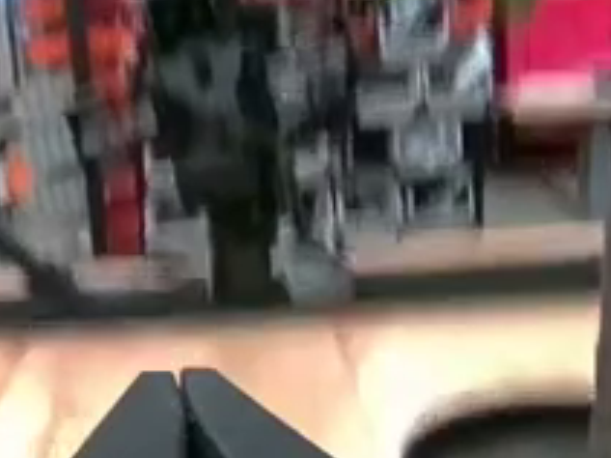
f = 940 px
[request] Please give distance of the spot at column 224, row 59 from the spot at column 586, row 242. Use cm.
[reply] 36.5 centimeters
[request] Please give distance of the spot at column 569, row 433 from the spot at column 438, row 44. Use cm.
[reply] 198.1 centimeters
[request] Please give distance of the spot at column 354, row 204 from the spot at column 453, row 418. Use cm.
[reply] 201.2 centimeters
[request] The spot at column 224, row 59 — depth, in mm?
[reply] 595 millimeters
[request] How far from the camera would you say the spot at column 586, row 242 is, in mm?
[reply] 814 millimeters
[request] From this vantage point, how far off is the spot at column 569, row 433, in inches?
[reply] 15.0 inches
